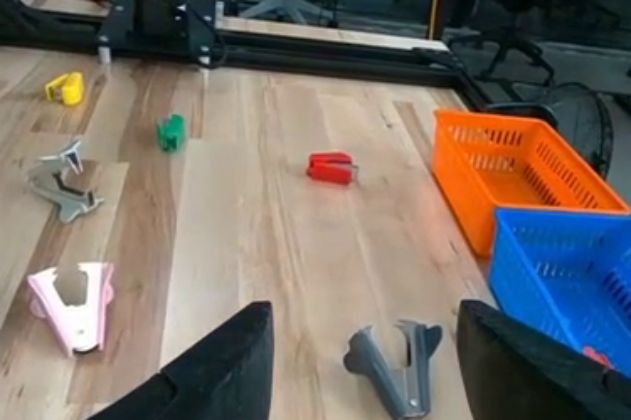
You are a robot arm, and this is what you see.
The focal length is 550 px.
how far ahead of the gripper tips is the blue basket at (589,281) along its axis 27.5 centimetres.
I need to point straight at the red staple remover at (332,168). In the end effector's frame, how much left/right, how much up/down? 0.3 centimetres left / 6.0 centimetres down.
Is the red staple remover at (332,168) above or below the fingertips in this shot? Above.
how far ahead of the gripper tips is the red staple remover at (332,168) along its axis 36.1 centimetres.
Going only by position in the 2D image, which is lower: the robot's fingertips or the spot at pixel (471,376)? The spot at pixel (471,376).
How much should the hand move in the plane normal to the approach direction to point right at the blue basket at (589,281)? 19.0 centimetres right / 12.5 centimetres down.
